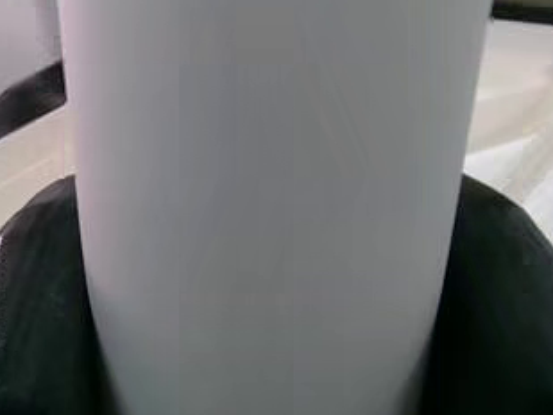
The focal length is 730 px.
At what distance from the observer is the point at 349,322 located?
6.3cm

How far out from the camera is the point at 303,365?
0.06 m

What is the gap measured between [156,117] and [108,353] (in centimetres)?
2.5

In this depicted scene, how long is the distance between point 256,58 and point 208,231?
0.01 m

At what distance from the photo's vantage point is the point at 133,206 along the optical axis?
0.195 feet

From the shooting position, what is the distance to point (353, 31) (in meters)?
0.06

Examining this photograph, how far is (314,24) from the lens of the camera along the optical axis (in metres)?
0.05

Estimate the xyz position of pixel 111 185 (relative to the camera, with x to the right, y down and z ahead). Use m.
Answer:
(-0.014, -0.002, 0.060)

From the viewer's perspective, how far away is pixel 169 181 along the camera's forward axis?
5.7 cm

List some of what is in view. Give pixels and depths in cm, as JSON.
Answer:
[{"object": "thick white leg", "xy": [280, 81], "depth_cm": 5.4}]

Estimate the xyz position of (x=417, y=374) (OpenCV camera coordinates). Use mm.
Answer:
(13, 16, 72)

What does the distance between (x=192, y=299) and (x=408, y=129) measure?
0.02 m

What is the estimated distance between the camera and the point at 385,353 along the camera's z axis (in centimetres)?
6.7

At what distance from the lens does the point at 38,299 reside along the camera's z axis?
62 millimetres
